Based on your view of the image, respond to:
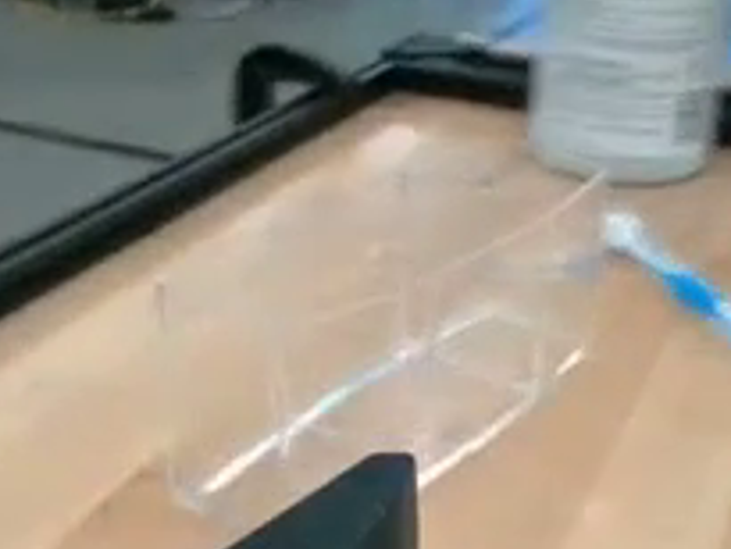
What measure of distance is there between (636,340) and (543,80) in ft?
0.758

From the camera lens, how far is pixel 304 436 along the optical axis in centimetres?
41.2

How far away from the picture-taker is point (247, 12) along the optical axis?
4328 millimetres

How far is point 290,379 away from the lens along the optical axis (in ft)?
1.473

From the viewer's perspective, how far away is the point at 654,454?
0.399 metres

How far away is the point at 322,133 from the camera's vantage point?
0.712 meters

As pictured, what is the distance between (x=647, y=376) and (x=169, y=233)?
0.807 feet

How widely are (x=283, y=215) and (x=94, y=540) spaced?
258mm

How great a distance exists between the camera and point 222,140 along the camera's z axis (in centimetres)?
64.4

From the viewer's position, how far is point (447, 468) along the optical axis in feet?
1.291

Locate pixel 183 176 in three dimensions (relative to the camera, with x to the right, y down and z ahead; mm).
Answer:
(-88, -49, 603)

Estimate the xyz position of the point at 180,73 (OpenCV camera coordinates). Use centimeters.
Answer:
(-56.4, -63.4, 377.0)

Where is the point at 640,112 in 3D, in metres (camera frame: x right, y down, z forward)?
(0.152, -0.090, 0.623)

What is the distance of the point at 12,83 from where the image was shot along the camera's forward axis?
3.625 metres

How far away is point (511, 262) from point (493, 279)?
0.021m

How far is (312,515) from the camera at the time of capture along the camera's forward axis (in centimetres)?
9.1
